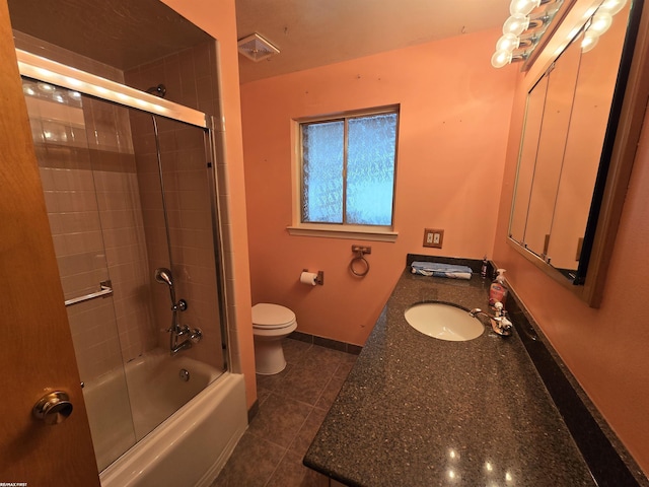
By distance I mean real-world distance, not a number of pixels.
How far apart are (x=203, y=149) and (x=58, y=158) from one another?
790 mm

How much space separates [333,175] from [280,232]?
72 cm

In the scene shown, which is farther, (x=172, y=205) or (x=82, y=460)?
(x=172, y=205)

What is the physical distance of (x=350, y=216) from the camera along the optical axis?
84.1 inches

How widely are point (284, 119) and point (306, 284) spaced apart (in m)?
1.47

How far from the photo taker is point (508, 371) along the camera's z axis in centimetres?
78

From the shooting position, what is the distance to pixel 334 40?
1617mm

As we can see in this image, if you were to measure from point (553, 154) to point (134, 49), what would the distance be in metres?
1.95

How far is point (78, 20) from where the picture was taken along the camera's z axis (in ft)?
3.57

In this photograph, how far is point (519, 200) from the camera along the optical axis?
1224 mm

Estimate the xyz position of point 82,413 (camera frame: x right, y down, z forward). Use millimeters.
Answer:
(-569, 399, 576)

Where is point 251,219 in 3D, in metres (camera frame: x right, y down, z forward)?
(-0.71, -0.23, 2.40)

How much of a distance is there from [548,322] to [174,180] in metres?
1.84

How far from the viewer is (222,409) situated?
127 centimetres

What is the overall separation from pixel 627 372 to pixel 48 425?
1144 mm

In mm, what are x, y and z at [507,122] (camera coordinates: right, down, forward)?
(1155, -765, 1547)

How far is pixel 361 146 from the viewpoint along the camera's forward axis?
201 cm

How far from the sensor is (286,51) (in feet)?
5.70

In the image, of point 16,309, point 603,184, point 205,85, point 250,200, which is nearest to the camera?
point 16,309

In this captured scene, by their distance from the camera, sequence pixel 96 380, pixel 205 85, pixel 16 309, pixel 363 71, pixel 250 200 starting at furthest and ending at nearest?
pixel 250 200
pixel 363 71
pixel 96 380
pixel 205 85
pixel 16 309

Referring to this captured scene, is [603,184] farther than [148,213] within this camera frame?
No

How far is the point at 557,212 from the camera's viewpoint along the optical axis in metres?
0.80

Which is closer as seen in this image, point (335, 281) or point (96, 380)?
point (96, 380)
